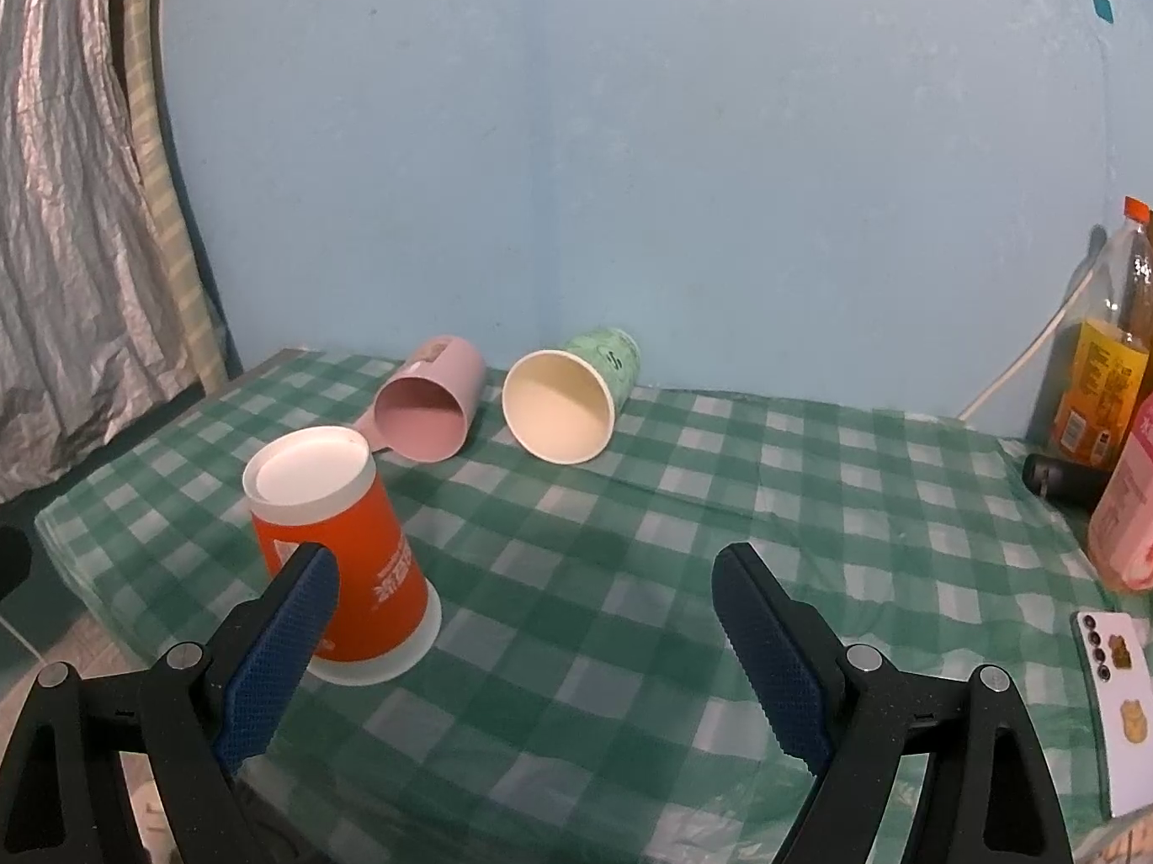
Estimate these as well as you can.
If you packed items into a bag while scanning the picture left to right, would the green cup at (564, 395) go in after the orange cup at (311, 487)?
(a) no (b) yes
(b)
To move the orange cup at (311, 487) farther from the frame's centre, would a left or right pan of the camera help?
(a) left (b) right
(b)
